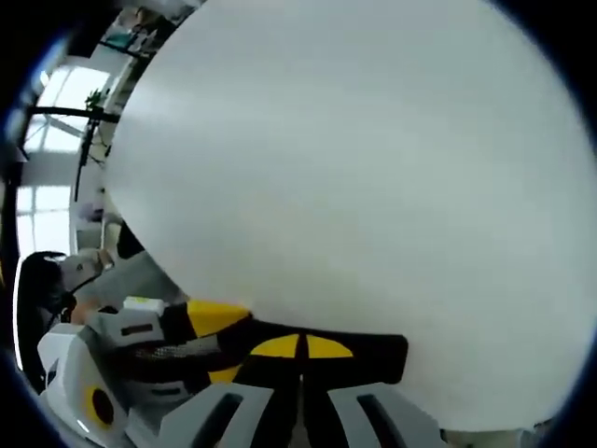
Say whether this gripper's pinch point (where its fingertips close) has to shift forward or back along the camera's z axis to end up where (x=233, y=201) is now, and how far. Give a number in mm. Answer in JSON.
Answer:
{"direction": "forward", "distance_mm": 29}

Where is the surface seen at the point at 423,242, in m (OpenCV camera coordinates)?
(0.078, 0.001, 0.108)

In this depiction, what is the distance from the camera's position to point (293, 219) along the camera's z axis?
0.453ft

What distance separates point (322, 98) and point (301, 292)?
0.490 ft

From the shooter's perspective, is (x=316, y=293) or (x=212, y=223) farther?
(x=212, y=223)

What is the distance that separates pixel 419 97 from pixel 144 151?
37.5 cm

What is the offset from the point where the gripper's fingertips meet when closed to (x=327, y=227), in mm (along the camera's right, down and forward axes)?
(7, -64, 2)

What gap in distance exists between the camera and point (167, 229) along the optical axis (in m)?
0.195

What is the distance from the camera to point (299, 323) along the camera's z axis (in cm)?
14.1

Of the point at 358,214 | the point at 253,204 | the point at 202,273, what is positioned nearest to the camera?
the point at 358,214

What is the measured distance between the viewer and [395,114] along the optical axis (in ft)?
0.349

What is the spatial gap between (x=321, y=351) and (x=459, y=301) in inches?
3.97

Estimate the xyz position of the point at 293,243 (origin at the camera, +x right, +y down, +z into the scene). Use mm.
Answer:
(-5, 2, 139)

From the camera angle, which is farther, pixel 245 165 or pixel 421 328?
pixel 245 165

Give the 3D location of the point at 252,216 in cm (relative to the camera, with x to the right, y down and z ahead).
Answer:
(-3.8, -1.9, 15.0)

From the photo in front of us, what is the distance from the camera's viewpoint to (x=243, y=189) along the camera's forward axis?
152mm

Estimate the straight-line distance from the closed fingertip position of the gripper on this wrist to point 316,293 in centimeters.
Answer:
1.9

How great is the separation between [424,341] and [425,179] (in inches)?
4.41

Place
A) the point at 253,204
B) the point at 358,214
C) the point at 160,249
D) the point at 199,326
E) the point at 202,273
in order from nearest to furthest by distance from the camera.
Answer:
the point at 199,326, the point at 358,214, the point at 253,204, the point at 202,273, the point at 160,249

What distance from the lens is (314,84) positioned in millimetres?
125

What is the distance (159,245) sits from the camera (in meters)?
0.204

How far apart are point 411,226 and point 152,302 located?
16.8cm

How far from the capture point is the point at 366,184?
0.119m

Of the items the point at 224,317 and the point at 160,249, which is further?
the point at 160,249

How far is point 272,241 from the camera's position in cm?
14.5

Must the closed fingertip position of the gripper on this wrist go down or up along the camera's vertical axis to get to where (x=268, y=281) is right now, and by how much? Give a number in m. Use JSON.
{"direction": "up", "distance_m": 0.024}

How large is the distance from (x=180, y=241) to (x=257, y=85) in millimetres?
179
